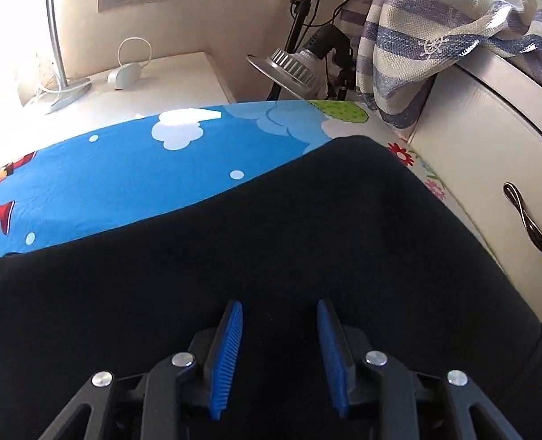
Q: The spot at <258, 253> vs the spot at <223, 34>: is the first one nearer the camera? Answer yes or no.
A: yes
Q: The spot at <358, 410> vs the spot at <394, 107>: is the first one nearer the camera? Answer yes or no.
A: yes
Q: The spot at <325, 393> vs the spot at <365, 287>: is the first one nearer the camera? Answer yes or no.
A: yes
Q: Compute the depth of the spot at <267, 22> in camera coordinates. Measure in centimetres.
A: 58.5 cm, roughly.
